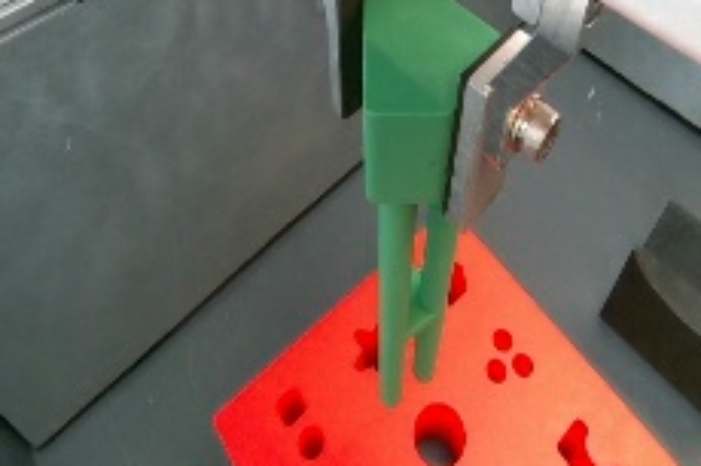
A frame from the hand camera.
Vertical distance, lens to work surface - 14.6 inches
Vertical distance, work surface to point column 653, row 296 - 2.2 inches
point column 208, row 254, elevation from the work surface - 1.1 inches
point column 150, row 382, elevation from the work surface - 0.0 inches
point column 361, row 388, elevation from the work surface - 2.0 inches
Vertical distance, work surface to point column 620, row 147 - 0.0 inches
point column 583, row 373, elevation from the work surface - 2.0 inches
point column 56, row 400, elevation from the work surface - 0.9 inches
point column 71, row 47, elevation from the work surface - 6.4 inches
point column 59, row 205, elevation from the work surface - 4.2 inches
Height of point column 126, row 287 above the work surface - 1.9 inches
